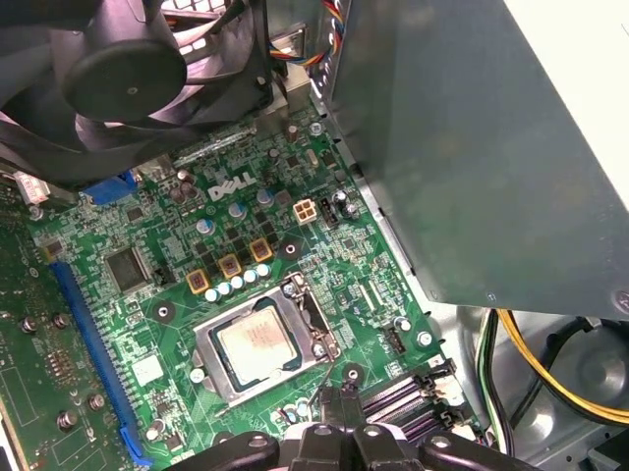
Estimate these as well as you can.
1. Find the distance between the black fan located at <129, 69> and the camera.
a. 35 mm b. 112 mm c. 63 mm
b.
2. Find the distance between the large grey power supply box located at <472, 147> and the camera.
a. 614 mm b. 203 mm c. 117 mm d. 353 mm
c.
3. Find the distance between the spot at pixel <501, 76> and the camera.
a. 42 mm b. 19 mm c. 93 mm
c.
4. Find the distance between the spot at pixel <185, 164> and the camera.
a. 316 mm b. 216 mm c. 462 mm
b.
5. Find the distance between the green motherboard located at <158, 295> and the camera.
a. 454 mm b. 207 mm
b.
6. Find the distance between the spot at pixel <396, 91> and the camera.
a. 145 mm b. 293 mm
a.
